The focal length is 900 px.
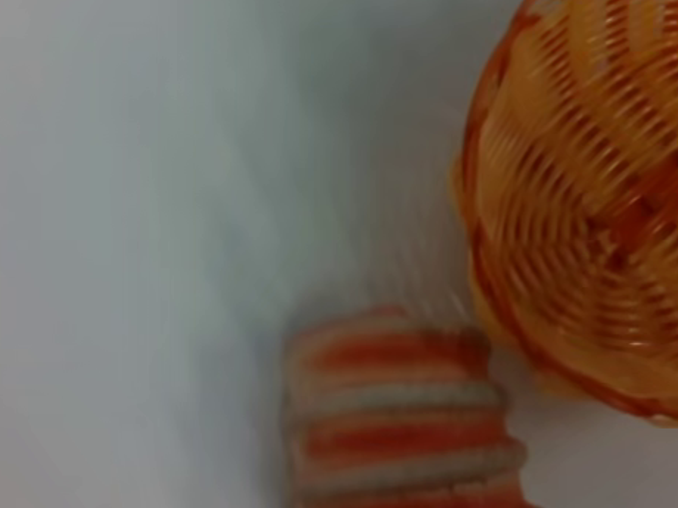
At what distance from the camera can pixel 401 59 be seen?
28.1 centimetres

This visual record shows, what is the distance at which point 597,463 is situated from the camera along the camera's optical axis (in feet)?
0.845

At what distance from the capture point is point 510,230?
0.252 metres

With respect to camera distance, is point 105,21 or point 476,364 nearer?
point 476,364

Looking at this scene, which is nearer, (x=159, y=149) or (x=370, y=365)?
(x=370, y=365)

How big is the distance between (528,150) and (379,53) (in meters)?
0.056

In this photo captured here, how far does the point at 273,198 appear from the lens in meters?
0.255

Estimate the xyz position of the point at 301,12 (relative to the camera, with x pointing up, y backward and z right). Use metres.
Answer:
(0.075, -0.276, -0.012)

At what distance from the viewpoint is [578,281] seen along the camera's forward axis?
0.828 ft

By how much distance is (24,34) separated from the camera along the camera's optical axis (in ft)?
0.818

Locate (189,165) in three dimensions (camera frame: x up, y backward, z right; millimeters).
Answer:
(25, -251, -42)

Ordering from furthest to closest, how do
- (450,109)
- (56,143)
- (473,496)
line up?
(450,109), (56,143), (473,496)

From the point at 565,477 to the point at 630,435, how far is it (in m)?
0.025

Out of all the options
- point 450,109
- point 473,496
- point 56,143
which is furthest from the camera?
point 450,109

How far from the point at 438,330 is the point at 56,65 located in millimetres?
130

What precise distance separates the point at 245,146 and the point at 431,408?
9.6cm

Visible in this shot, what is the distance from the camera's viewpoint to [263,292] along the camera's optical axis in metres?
0.245

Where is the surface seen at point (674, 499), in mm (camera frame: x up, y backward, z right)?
(-68, -261, 93)

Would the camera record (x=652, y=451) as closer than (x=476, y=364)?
No

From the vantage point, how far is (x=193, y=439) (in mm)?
228

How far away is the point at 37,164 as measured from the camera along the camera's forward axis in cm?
23.9

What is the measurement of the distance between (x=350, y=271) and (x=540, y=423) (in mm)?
67

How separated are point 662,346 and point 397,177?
0.087 m
